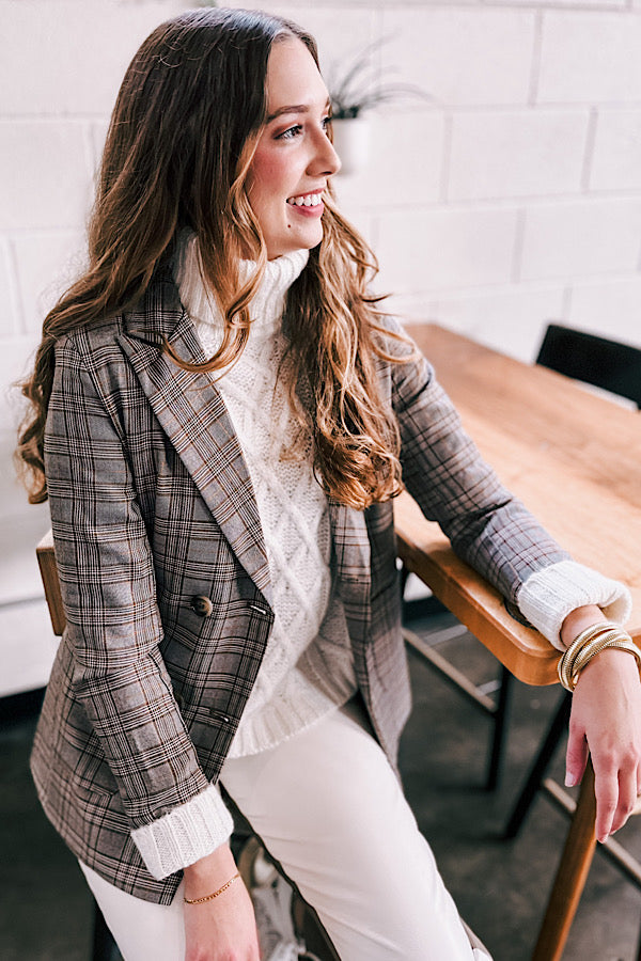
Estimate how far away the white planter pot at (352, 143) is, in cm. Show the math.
Opposite edges: (349, 118), (353, 175)
Actual size ~ 11.2 cm
Size in the image = sqrt((353 - 349)**2 + (175 - 118)**2) = 57 px
Focal length ~ 760 px
Distance = focal length * actual size / size in the image = 760 * 11.2 / 57 = 149.3 cm
